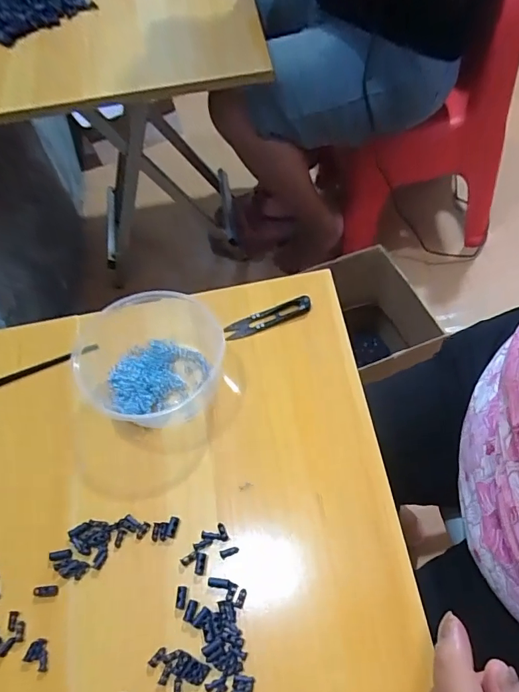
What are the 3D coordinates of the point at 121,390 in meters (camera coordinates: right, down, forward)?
(-0.136, 0.057, 0.479)

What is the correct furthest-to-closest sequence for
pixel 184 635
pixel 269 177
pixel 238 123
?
pixel 269 177, pixel 238 123, pixel 184 635

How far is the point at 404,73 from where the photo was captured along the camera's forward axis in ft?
3.216

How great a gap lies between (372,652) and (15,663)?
0.300 meters

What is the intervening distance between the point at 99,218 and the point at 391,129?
0.929m

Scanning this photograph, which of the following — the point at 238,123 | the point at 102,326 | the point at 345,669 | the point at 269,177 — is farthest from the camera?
the point at 269,177

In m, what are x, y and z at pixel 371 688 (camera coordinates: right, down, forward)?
(0.086, 0.267, 0.278)

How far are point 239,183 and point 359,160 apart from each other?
1.246 ft

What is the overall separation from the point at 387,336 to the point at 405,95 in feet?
1.492

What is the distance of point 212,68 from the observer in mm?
1055

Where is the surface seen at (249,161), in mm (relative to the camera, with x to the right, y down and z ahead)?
(-2, -344, 1079)

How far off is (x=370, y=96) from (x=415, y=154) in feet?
0.607

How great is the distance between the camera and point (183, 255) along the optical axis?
1306 mm

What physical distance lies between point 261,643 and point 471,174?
117.7 cm

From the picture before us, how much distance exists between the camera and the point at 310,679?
0.955 ft

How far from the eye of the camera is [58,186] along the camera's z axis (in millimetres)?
1482

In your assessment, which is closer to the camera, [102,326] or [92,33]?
[102,326]

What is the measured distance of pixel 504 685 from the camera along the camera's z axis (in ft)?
0.462

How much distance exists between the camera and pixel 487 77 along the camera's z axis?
1031 millimetres

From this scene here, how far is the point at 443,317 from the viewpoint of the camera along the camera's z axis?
1118 mm

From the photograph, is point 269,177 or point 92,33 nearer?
point 92,33

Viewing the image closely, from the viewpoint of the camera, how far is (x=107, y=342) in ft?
1.775
